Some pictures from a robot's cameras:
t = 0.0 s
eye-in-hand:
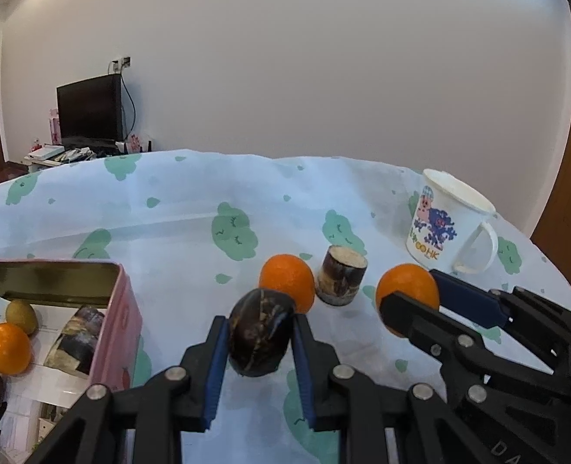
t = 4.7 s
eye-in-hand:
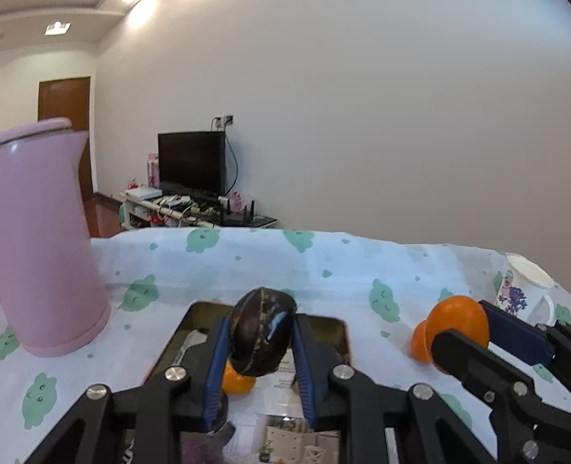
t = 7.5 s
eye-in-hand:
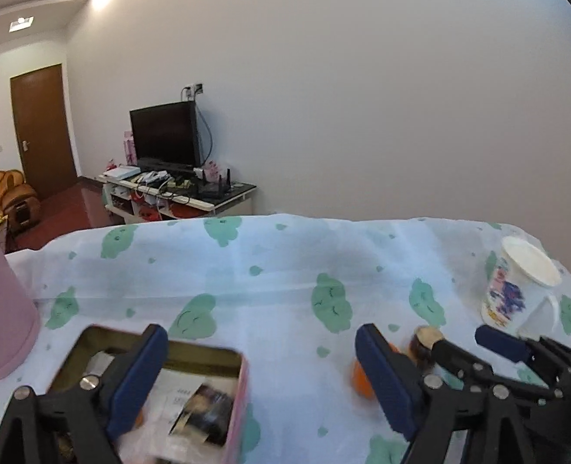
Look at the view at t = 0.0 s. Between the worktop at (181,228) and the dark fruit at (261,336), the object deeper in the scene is the worktop.
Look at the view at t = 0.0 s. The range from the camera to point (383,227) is 0.324 m.
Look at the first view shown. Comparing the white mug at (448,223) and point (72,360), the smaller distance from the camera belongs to point (72,360).
